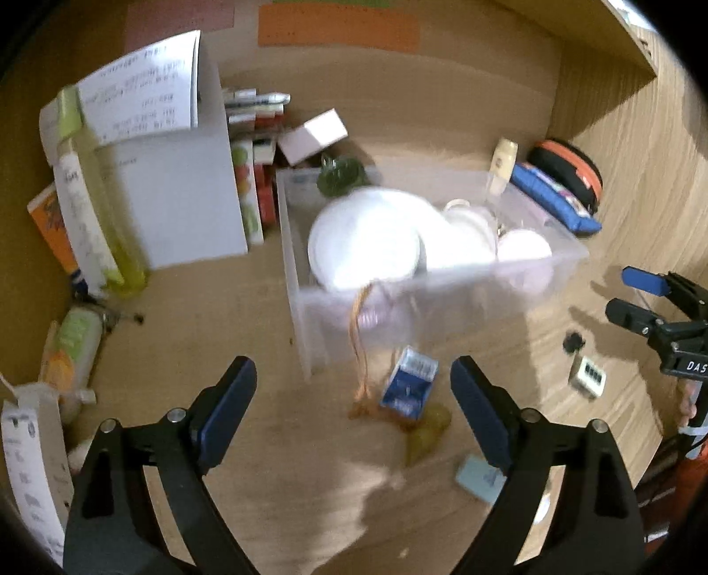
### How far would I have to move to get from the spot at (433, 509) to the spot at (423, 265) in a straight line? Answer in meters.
around 0.146 meters

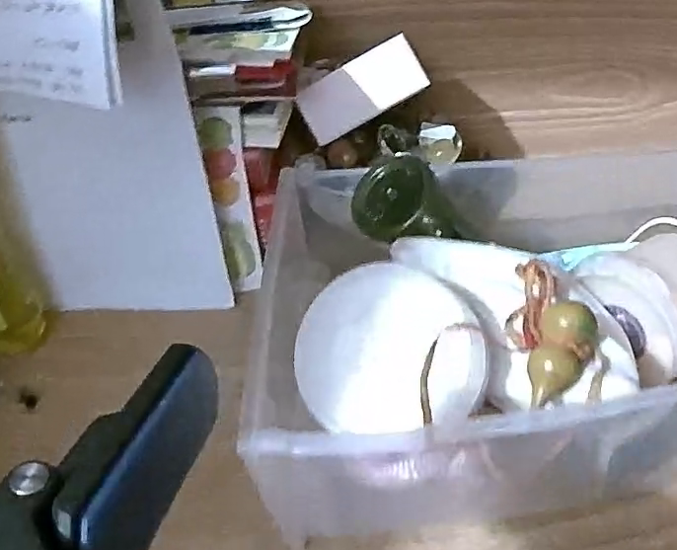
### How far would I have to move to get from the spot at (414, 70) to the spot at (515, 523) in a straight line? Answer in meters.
around 0.232 meters

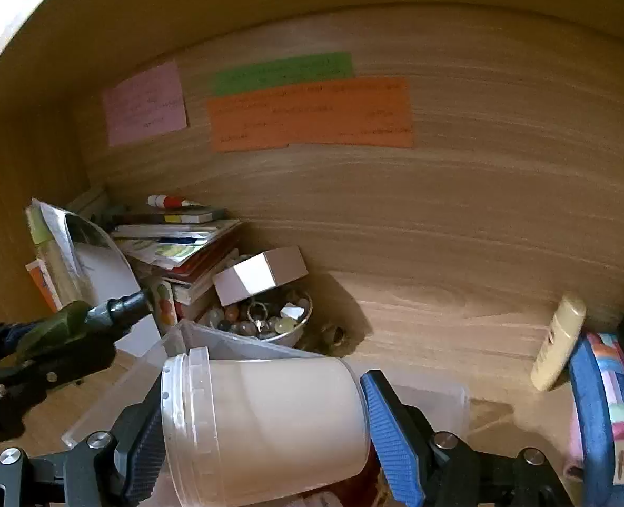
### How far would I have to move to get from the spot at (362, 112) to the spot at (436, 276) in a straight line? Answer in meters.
around 0.171 meters

